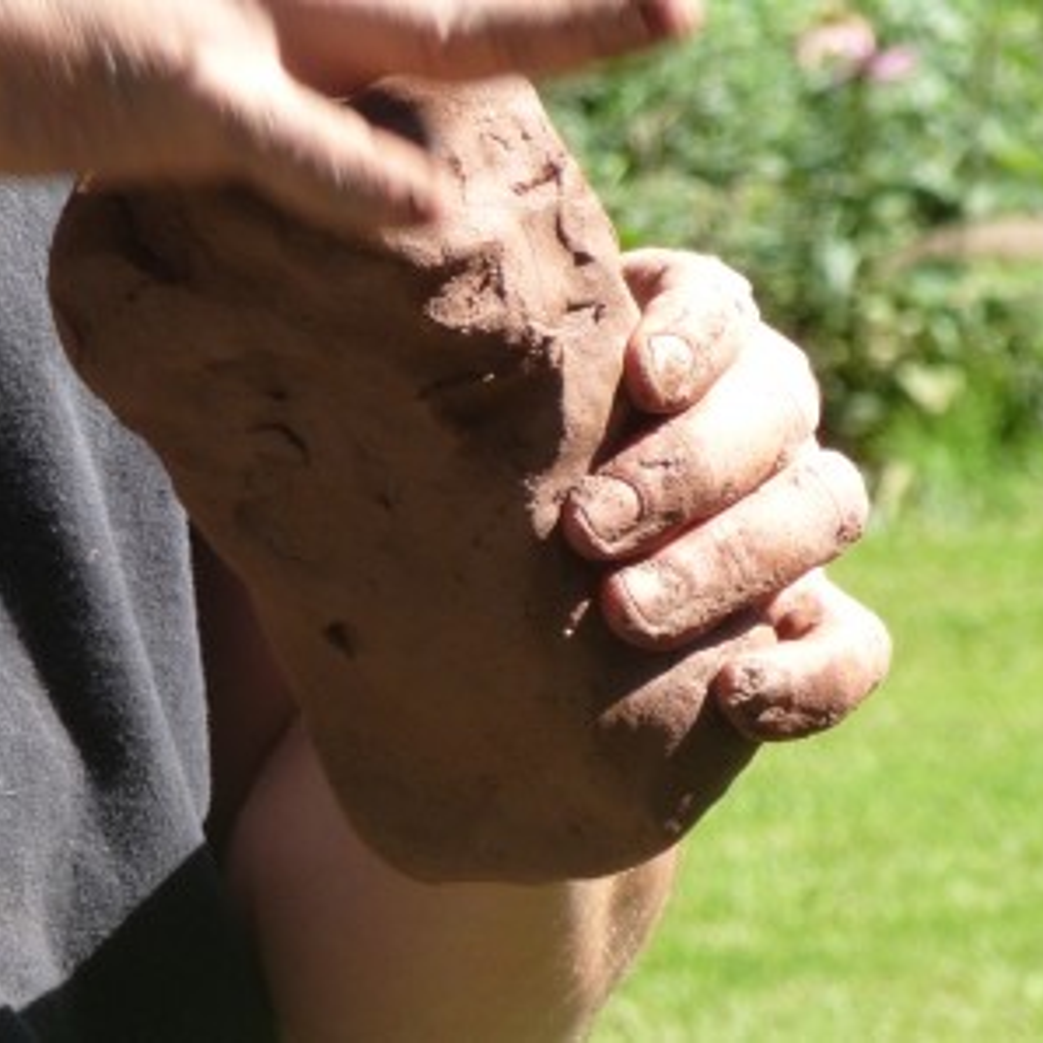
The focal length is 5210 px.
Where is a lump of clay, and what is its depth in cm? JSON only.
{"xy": [411, 488], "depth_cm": 88.5}
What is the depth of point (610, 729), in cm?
90.8
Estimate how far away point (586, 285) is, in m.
0.889
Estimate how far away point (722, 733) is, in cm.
91.7
